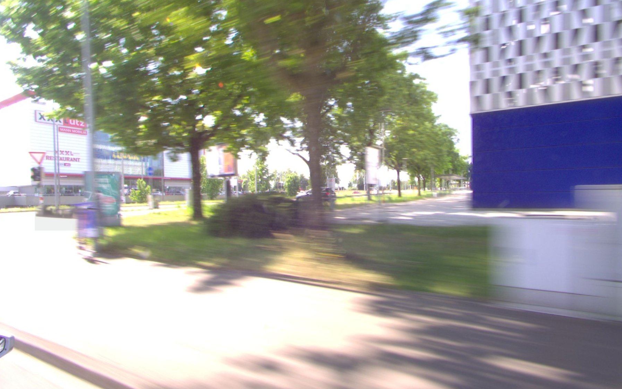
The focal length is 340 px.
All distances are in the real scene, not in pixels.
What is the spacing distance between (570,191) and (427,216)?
22.0 ft

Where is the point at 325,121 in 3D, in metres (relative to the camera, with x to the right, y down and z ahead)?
(0.28, -1.29, 6.27)

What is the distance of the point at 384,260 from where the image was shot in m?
6.05

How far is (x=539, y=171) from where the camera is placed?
632 inches

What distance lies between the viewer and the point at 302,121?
6.29 m

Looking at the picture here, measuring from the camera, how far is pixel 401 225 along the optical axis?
11558 mm

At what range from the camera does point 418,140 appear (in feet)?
138

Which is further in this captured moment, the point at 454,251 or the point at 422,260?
the point at 454,251

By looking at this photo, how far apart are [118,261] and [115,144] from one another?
9494 mm

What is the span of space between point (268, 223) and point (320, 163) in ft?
15.8

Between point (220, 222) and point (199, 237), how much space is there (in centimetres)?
76

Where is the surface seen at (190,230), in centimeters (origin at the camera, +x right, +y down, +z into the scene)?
(-434, 125, 1238)

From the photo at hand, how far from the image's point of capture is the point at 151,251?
26.4 ft

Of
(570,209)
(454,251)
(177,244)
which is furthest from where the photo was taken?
(570,209)

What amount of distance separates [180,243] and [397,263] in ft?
19.8

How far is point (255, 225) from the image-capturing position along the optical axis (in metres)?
10.1

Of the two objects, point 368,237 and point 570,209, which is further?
point 570,209

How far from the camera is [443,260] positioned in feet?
20.3

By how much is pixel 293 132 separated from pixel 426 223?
12.5 m

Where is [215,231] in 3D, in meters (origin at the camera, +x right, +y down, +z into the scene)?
(-2.93, 1.08, 10.55)

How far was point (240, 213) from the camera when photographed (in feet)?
34.2

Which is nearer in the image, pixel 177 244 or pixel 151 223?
pixel 177 244

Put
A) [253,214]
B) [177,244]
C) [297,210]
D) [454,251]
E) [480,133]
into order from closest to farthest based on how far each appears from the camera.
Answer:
[454,251] → [177,244] → [253,214] → [297,210] → [480,133]
